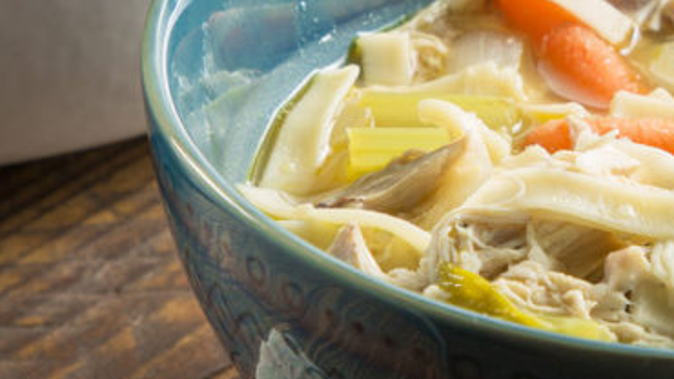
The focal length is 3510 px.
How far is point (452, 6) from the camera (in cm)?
48.4
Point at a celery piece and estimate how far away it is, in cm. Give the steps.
Location: (507, 308)
Edge pixels: (438, 279), (611, 339)
Span in the image = √((611 - 438)² + (339 - 279)²) = 183 px
Physical span ≈ 2.1 cm
Distance from the camera = focal length × physical span / span in the image = 3510 × 2.1 / 183 = 40.3 cm
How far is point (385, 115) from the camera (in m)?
0.46
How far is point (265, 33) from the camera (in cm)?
46.7
